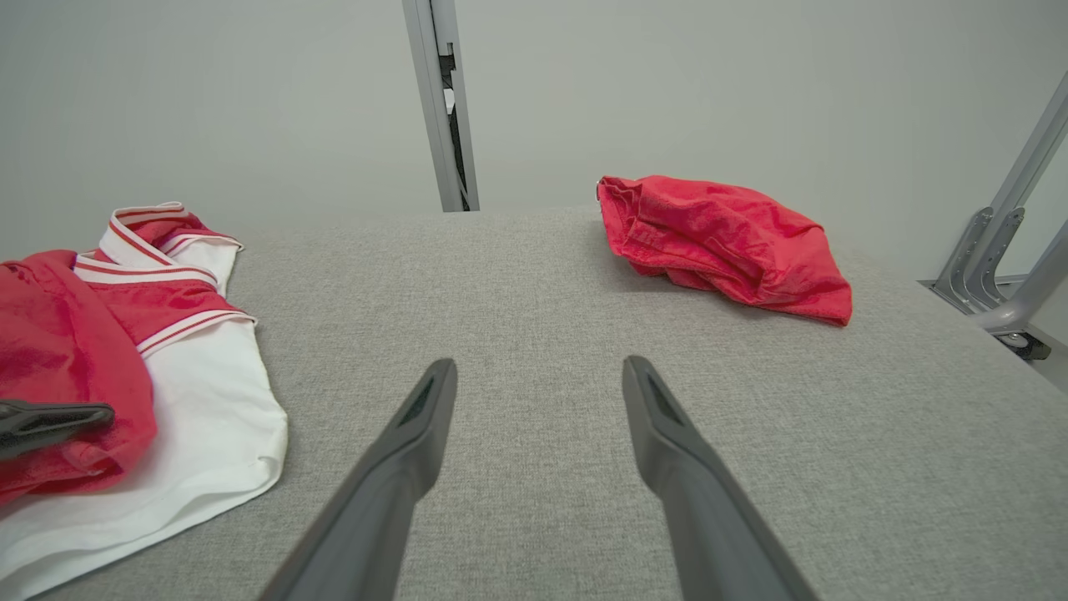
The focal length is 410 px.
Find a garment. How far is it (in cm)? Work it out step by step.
Location: (706, 232)
Edge pixels: (600, 204), (840, 273)
Size in the image = sqrt((840 - 600)^2 + (273 - 204)^2) = 250 px
True size: about 16.0 cm
Depth = focal length * true size / size in the image = 410 * 16.0 / 250 = 26.2 cm
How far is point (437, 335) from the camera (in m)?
0.25
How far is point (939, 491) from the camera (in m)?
0.17
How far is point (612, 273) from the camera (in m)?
0.30
